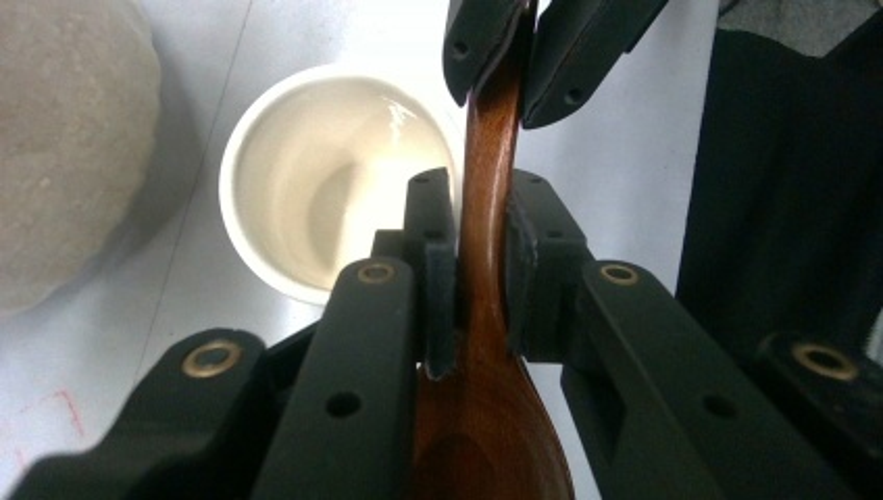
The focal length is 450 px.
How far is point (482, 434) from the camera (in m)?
0.09
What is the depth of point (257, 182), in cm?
12.1
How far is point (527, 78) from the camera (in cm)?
9.4
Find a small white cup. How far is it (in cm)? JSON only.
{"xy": [342, 132], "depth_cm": 14.9}
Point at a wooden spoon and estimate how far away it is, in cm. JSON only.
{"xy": [488, 455], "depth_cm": 9.3}
